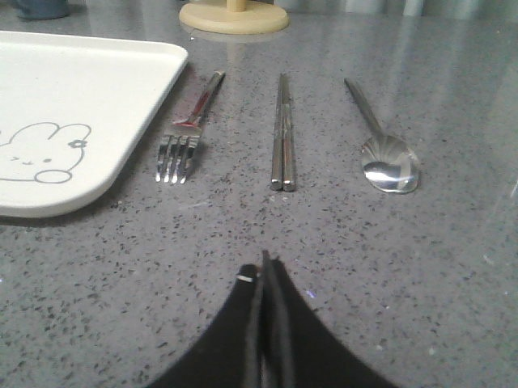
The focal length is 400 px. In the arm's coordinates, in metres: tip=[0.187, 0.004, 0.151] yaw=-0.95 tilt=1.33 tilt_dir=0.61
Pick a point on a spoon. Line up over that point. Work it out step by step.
Spoon: pixel (389, 158)
Spot straight below the gripper: (266, 381)
Error right in the image ~ 0.086 m
Error up in the image ~ 0.153 m
Image right, in the arm's axes = (cos(yaw), sin(yaw)) = (cos(-0.95), sin(-0.95)) = (0.582, -0.813)
Image up, in the arm's axes = (-sin(yaw), cos(yaw)) = (0.813, 0.582)
Move = error right * image right + error up * image up = 0.086 * (0.582, -0.813) + 0.153 * (0.813, 0.582) = (0.174, 0.019) m
New position = tip + move = (0.187, 0.004) + (0.174, 0.019) = (0.361, 0.023) m
Length of the move = sqrt(0.174**2 + 0.019**2) = 0.175 m
Lined up before moving (within 0.02 m)? 0.175 >= 0.02, so no
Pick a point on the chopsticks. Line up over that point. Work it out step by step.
Chopsticks: pixel (283, 133)
Spot straight below the gripper: (266, 381)
Error right in the image ~ 0.017 m
Error up in the image ~ 0.180 m
Image right, in the arm's axes = (cos(yaw), sin(yaw)) = (cos(-0.95), sin(-0.95)) = (0.582, -0.813)
Image up, in the arm's axes = (-sin(yaw), cos(yaw)) = (0.813, 0.582)
Move = error right * image right + error up * image up = 0.017 * (0.582, -0.813) + 0.180 * (0.813, 0.582) = (0.156, 0.091) m
New position = tip + move = (0.187, 0.004) + (0.156, 0.091) = (0.343, 0.095) m
Length of the move = sqrt(0.156**2 + 0.091**2) = 0.181 m
Lined up before moving (within 0.02 m)? 0.181 >= 0.02, so no
